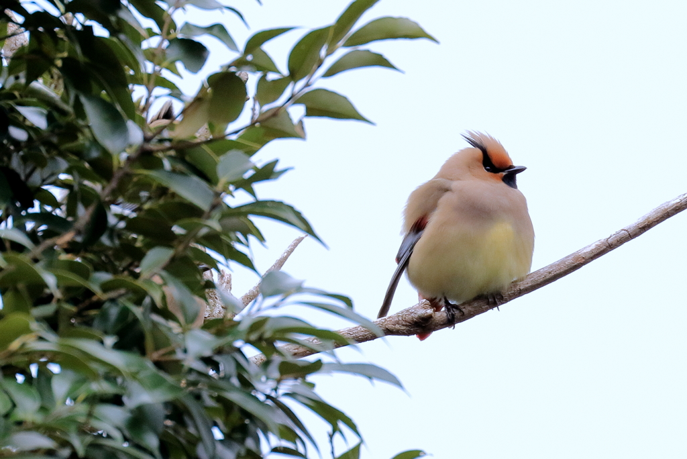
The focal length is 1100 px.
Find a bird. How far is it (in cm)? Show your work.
Location: (464, 229)
Endpoints: (419, 337), (502, 145)
Size in the image = √((502 - 419)² + (337 - 145)²) = 209 px
Physical size ≈ 13.5 cm
Distance = focal length × physical size / size in the image = 1100 × 13.5 / 209 = 71.1 cm
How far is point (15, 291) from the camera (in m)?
0.400
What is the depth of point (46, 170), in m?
0.446
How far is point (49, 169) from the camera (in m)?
0.445
